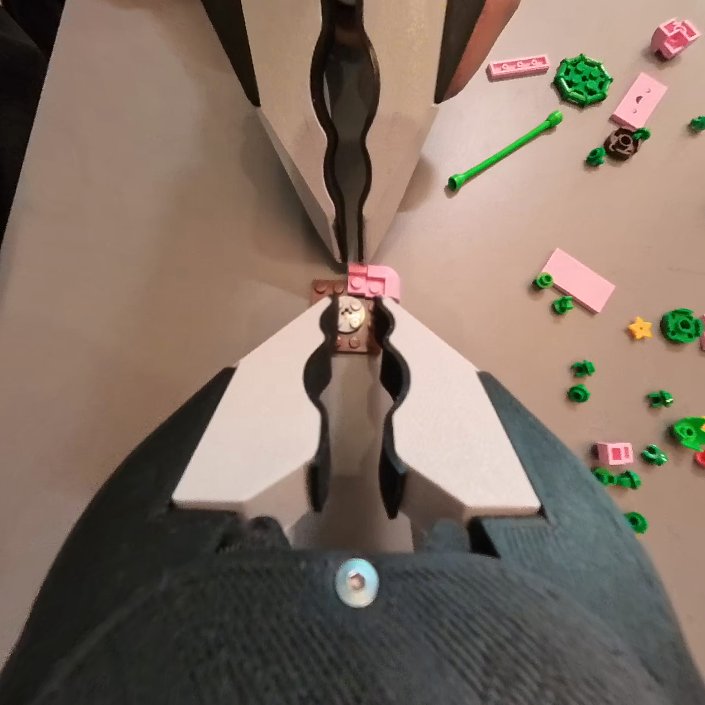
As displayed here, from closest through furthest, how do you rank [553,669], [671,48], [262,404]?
[553,669] < [262,404] < [671,48]

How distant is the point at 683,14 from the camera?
7.51 inches

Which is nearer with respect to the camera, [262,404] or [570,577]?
[570,577]

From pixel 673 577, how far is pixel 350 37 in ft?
0.863

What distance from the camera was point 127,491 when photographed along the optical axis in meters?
0.068

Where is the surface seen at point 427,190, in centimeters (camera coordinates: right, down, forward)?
(3.7, -8.0, 17.4)

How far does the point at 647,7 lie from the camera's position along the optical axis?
0.191 m

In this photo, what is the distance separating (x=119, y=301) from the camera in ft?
0.536

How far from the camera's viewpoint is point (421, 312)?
166 mm

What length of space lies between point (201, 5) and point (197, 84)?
50mm

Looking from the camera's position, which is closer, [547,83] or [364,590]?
[364,590]

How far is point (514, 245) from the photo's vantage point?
0.562 ft

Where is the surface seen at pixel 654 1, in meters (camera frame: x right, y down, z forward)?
(0.171, -0.199, 0.191)

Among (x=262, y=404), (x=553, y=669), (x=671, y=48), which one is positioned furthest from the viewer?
(x=671, y=48)

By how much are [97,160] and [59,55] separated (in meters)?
0.064

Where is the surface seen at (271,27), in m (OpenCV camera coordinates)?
(-0.025, -0.102, 0.108)

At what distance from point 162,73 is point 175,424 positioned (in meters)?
0.195

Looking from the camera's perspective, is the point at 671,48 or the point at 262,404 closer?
the point at 262,404

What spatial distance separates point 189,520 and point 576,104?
24.6 cm

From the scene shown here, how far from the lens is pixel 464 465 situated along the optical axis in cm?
7.1

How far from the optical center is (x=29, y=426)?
155mm

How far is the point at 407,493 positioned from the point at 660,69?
0.265 m

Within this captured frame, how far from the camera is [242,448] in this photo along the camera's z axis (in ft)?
0.246
